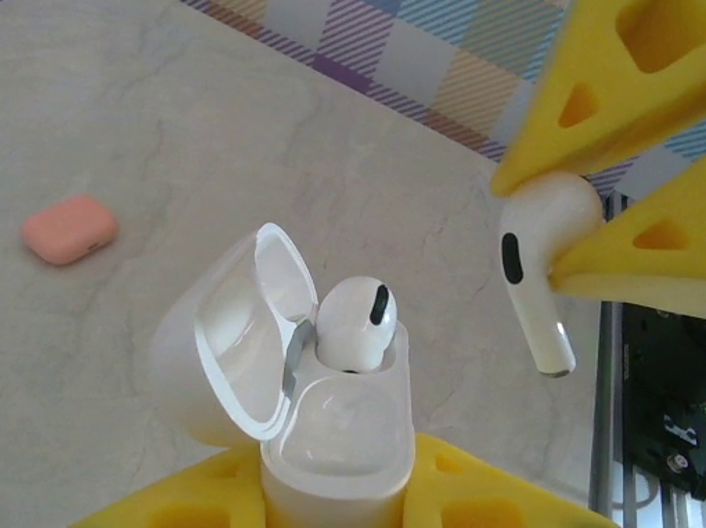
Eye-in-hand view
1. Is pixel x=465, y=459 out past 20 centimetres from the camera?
no
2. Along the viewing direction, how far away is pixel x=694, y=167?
7.4 centimetres
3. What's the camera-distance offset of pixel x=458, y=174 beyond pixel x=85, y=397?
31.4 centimetres
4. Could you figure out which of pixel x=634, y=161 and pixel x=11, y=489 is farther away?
pixel x=634, y=161
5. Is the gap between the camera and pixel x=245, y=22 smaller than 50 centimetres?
no
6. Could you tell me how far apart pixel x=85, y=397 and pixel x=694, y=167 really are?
32.4 centimetres
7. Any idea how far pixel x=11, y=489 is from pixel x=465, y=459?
28.0 centimetres
